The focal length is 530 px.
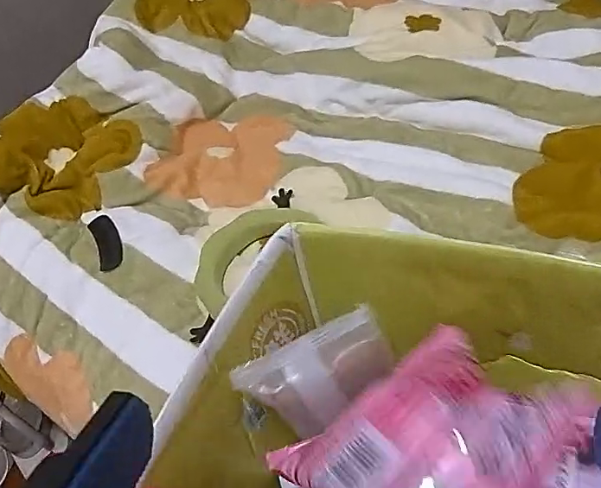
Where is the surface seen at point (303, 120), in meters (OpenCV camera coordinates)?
(0.003, -0.196, 0.835)

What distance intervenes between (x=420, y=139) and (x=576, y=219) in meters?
0.27

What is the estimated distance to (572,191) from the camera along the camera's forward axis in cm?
58.5

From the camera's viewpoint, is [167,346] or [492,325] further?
[167,346]

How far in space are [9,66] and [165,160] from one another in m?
0.49

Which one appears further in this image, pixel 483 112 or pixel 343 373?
pixel 483 112

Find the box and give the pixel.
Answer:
(230,317)

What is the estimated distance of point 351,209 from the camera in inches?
27.54

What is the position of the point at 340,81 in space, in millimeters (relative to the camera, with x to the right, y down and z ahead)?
(61, -264, 840)

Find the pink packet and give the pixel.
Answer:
[437,464]

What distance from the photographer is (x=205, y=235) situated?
740 mm

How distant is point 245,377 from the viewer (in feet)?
0.80

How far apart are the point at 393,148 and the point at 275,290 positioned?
21.00 inches

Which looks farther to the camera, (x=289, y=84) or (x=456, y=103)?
(x=289, y=84)

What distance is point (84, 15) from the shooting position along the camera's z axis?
3.531 feet

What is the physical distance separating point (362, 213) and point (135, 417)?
1.981 feet

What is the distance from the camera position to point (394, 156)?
0.74m

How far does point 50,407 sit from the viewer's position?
68.4cm

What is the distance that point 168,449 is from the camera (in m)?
0.22
